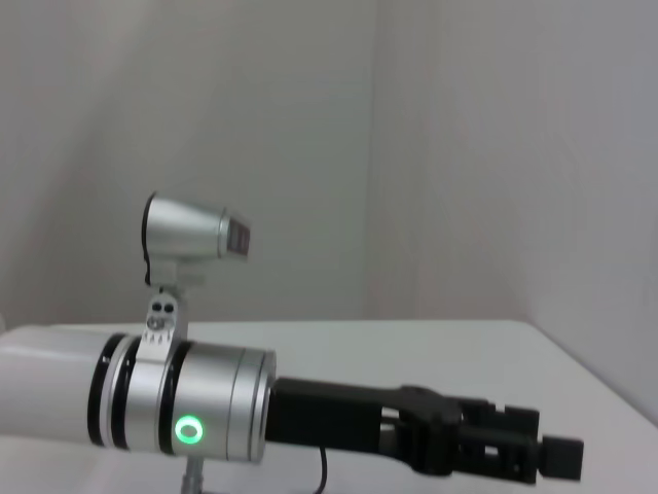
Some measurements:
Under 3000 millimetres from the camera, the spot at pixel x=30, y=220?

yes

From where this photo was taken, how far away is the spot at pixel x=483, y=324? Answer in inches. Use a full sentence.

The spot at pixel x=483, y=324 appears at a camera distance of 30 inches.

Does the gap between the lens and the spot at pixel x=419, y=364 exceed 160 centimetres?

no

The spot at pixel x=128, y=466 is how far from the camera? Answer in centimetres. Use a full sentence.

From the lens, the spot at pixel x=128, y=466 is about 50 centimetres away.

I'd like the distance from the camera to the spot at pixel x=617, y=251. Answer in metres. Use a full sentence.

Seen from the camera, the spot at pixel x=617, y=251 lies at a depth of 0.63 metres.

